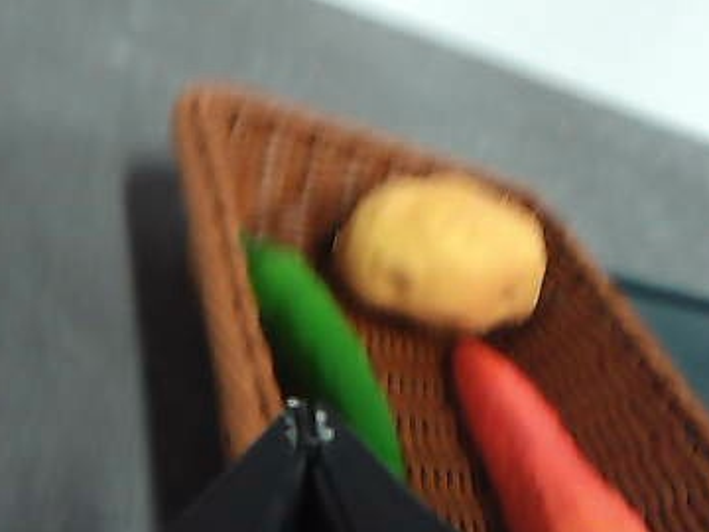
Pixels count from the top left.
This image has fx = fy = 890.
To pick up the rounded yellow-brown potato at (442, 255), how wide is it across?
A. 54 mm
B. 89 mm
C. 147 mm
B
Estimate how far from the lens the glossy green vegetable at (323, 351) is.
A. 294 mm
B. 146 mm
A
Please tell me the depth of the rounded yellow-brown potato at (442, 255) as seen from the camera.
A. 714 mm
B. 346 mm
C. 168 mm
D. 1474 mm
B
